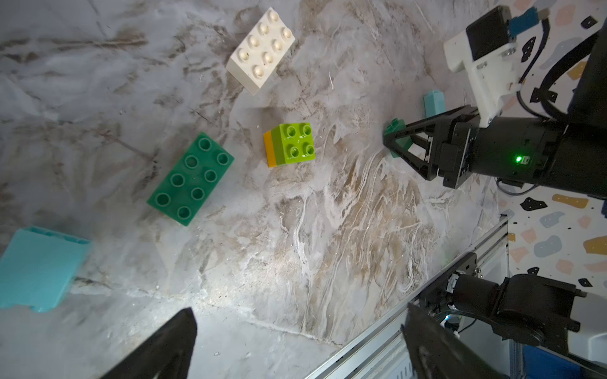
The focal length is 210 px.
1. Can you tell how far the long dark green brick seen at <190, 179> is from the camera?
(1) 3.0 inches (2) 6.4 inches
2
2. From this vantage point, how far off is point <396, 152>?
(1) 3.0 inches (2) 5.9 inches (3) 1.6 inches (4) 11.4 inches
4
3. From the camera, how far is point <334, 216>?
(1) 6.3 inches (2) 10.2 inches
2
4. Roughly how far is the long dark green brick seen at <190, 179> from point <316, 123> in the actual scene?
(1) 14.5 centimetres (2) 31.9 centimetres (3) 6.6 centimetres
1
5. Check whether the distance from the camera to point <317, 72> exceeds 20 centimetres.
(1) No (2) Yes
2
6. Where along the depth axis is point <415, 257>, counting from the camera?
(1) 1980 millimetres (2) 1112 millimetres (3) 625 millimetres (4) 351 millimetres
4
